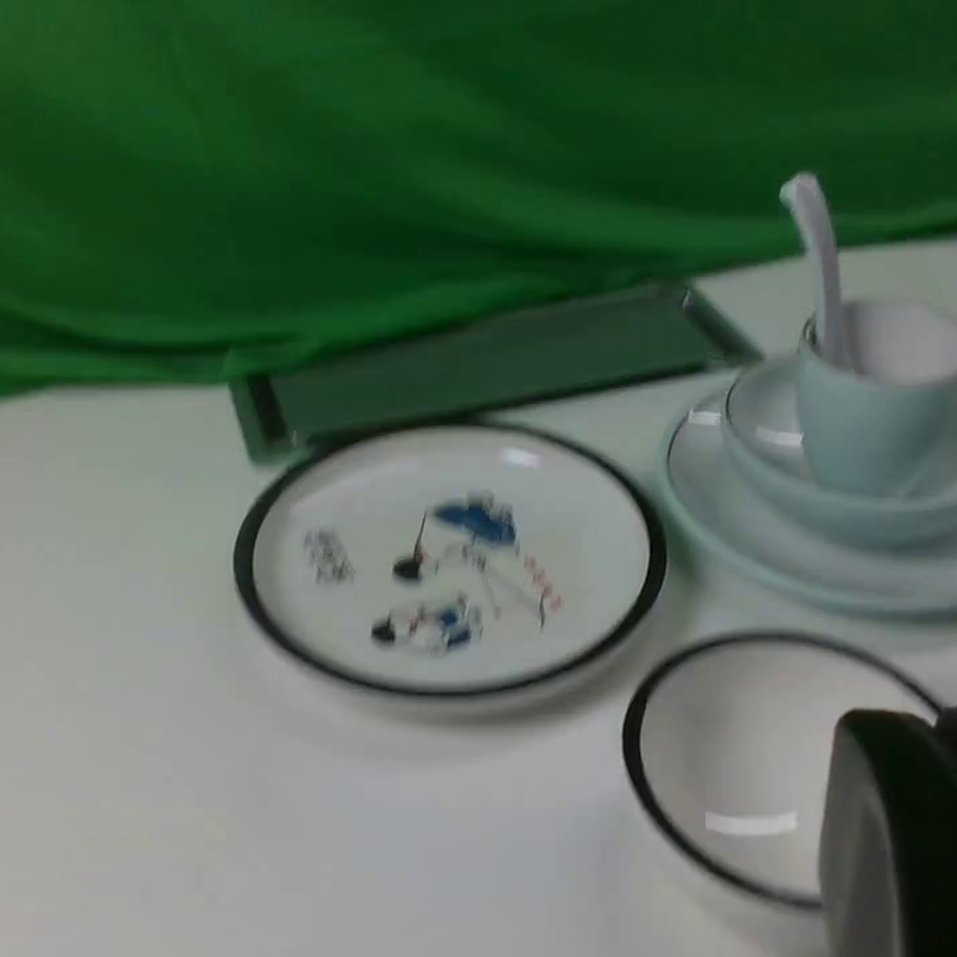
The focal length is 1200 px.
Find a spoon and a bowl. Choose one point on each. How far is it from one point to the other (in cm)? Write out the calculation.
Spoon: pixel (799, 194), depth ≈ 50.7 cm
Bowl: pixel (734, 713), depth ≈ 44.8 cm
Gap in the image plane ≈ 21.2 cm
Depth gap = 50.7 - 44.8 = 5.9 cm
Total distance = √(gap in the image plane² + depth gap²) = √(21.2² + 5.9²) = 22.0 cm
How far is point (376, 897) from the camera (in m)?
0.418
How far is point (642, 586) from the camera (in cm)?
51.8
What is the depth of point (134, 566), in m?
0.568
